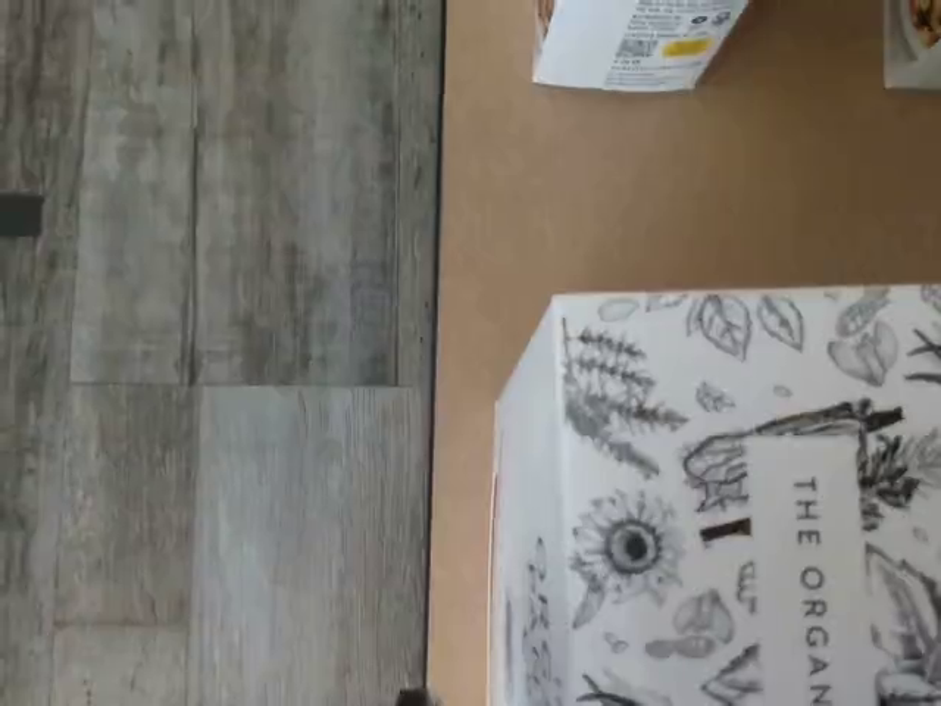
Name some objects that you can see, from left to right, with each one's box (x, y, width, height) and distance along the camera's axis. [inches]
- white food carton: [488, 285, 453, 421]; 4.7 in
- white food carton: [534, 0, 213, 91]; 11.1 in

